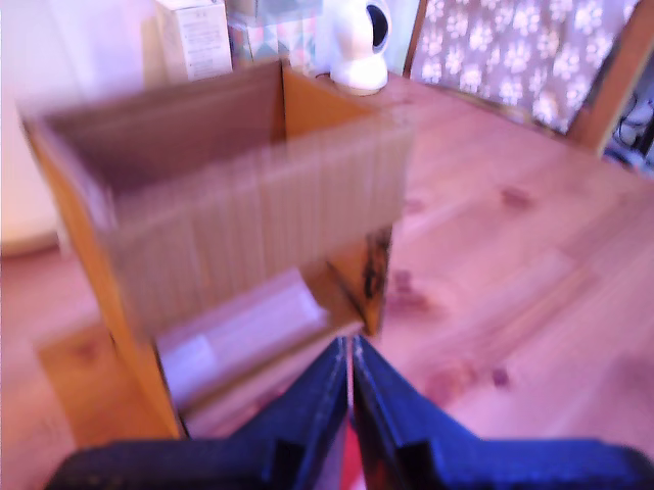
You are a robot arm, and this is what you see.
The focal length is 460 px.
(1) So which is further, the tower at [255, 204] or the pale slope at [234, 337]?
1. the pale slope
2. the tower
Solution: 1
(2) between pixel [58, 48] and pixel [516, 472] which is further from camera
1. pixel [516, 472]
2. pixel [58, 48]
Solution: 2
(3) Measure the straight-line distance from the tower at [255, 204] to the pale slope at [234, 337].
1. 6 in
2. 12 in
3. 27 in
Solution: 1
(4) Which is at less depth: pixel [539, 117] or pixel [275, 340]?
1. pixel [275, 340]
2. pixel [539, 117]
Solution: 1
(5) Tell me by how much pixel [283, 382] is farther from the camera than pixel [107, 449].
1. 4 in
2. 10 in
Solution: 2
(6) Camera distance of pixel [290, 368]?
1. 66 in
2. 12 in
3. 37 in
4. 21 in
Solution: 2
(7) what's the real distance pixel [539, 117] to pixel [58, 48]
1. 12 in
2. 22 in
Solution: 2
